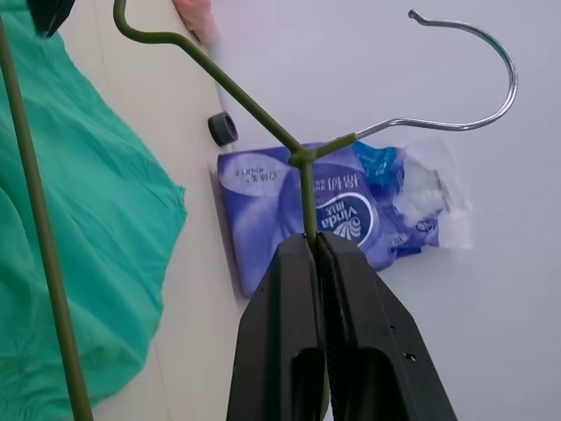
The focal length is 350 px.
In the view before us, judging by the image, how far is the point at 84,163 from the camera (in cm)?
29.4

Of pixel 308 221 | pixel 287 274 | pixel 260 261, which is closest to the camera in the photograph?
pixel 287 274

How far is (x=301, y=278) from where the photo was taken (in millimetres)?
73

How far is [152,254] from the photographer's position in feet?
1.093

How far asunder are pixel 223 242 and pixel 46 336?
35.0 cm

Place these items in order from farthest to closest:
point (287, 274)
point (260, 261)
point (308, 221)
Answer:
point (260, 261) > point (308, 221) > point (287, 274)

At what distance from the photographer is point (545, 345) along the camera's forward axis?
0.514 metres

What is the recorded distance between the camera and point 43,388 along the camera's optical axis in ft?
0.645

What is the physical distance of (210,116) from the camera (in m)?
0.682

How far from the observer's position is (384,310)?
6.7 cm

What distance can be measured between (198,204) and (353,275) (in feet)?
1.474

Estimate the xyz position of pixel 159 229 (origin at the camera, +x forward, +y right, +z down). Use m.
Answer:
(0.355, -0.120, 0.020)

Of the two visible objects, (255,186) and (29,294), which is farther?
(255,186)

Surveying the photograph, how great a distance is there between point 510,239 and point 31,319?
61.6 centimetres

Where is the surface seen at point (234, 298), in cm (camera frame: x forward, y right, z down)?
(50.8, -6.1, 13.0)

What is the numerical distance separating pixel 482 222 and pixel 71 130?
58.0 centimetres

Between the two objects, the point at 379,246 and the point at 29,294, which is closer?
the point at 29,294

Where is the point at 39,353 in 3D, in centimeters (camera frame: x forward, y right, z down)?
(19.4, -13.4, 8.2)

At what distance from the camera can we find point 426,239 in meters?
0.545

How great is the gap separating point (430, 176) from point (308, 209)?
20.73 inches

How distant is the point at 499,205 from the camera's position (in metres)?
0.552

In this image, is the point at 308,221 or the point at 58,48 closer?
the point at 308,221

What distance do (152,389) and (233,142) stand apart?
530 millimetres
